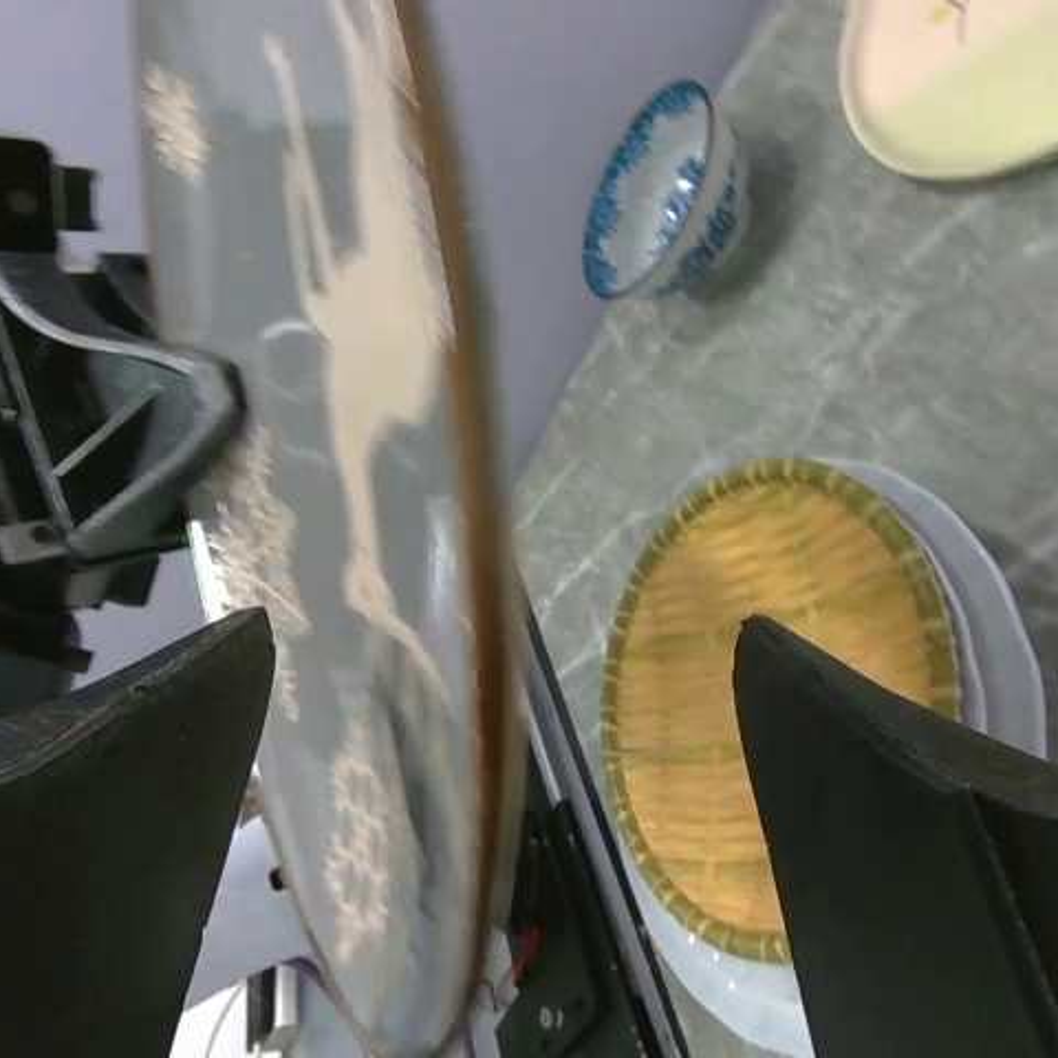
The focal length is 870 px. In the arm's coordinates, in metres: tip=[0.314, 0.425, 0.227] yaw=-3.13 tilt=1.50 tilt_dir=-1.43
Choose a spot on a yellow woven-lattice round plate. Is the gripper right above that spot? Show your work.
Yellow woven-lattice round plate: at (787, 541)
Spot straight below the gripper: (497, 632)
Error right in the image ≈ -0.079 m, ignoring height (the point only appears right of the landing spot because of the viewpoint)
Error up in the image ≈ 0.103 m
Image right, in the arm's axes = (cos(yaw), sin(yaw)) = (cos(-3.13), sin(-3.13)) = (-1.000, -0.012)
Image up, in the arm's axes = (-sin(yaw), cos(yaw)) = (0.012, -1.000)
Move = error right × image right + error up × image up = -0.079 × (-1.000, -0.012) + 0.103 × (0.012, -1.000) = (0.080, -0.102) m
New position = tip + move = (0.314, 0.425) + (0.080, -0.102) = (0.394, 0.323) m
Length of the move = √(0.080² + (-0.102)²) = 0.130 m
Lined up (within 0.02 m)? 0.130 ≥ 0.02, so no
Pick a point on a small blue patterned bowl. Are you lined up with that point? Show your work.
Small blue patterned bowl: at (655, 170)
Spot straight below the gripper: (497, 632)
Error right in the image ≈ -0.128 m, ignoring height (the point only appears right of the landing spot because of the viewpoint)
Error up in the image ≈ 0.377 m
Image right, in the arm's axes = (cos(yaw), sin(yaw)) = (cos(-3.13), sin(-3.13)) = (-1.000, -0.012)
Image up, in the arm's axes = (-sin(yaw), cos(yaw)) = (0.012, -1.000)
Move = error right × image right + error up × image up = -0.128 × (-1.000, -0.012) + 0.377 × (0.012, -1.000) = (0.133, -0.375) m
New position = tip + move = (0.314, 0.425) + (0.133, -0.375) = (0.447, 0.050) m
Length of the move = √(0.133² + (-0.375)²) = 0.398 m
Lined up (within 0.02 m)? 0.398 ≥ 0.02, so no
